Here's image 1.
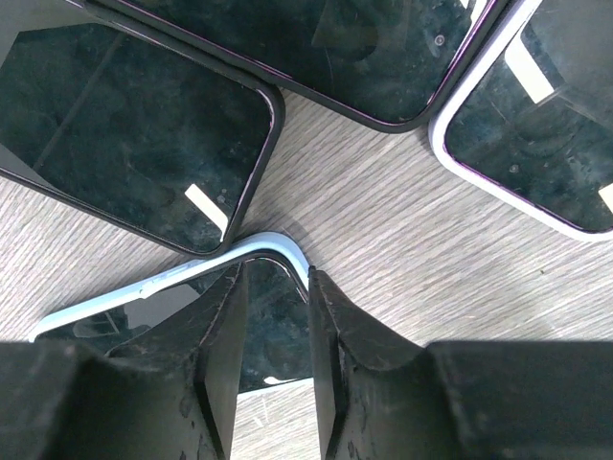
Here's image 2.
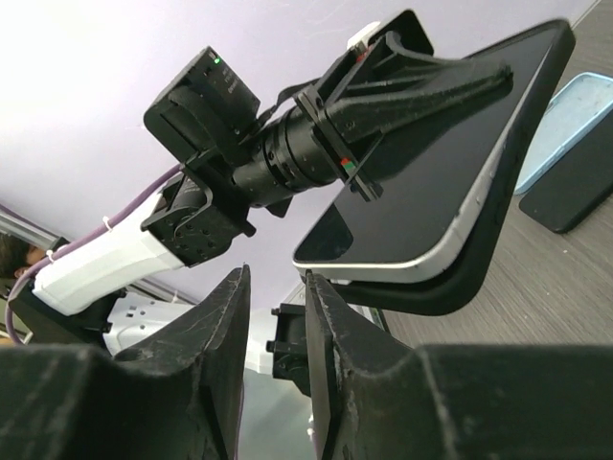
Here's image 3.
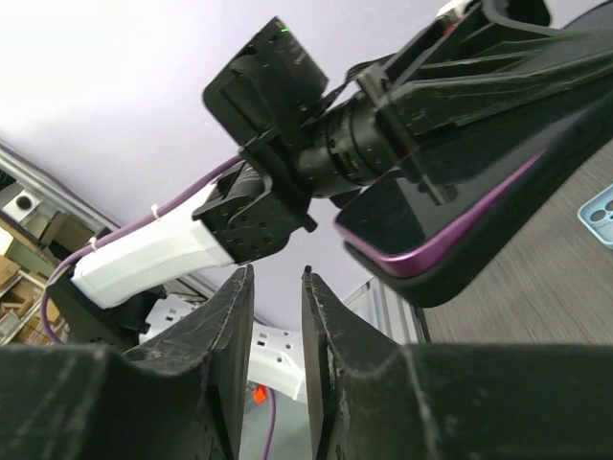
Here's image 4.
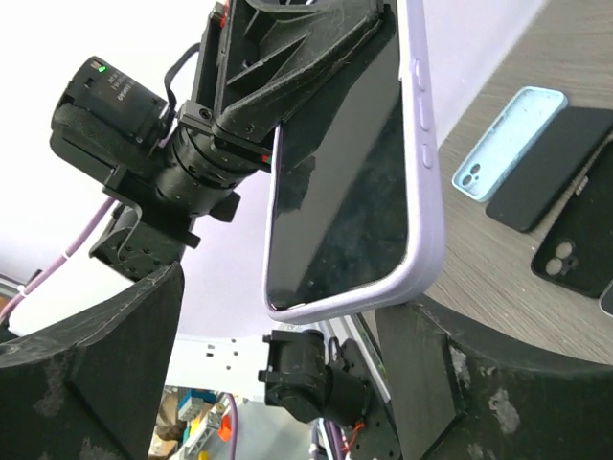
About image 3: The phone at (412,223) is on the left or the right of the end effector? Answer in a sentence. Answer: Compared with the jaws, the phone at (412,223) is off to the right.
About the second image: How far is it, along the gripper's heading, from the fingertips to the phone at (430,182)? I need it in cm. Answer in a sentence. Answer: The gripper's remaining advance to be level with the phone at (430,182) is 2.7cm.
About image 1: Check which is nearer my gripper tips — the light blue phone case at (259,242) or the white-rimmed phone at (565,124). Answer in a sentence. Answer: In the comparison of the light blue phone case at (259,242) and the white-rimmed phone at (565,124), the gripper's nearest is the light blue phone case.
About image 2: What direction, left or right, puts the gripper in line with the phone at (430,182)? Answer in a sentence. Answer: The phone at (430,182) is positioned to the gripper's right.
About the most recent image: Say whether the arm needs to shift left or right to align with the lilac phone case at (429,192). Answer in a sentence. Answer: Relative to the gripper, the lilac phone case at (429,192) is on the right.
